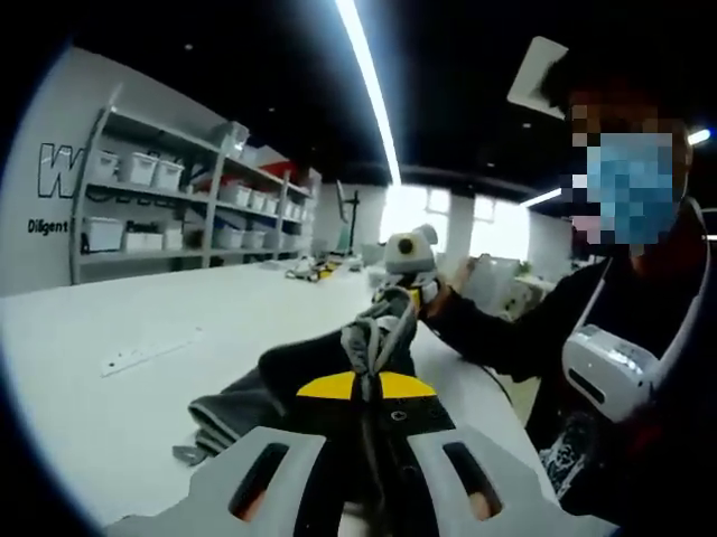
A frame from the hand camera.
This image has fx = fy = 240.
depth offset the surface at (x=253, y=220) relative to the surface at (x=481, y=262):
2.34 m
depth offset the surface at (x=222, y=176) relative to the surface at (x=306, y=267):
1.60 m
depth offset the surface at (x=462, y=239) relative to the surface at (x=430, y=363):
5.21 m
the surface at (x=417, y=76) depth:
1.99 m
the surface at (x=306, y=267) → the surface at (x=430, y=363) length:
0.90 m
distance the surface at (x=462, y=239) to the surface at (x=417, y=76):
4.36 m
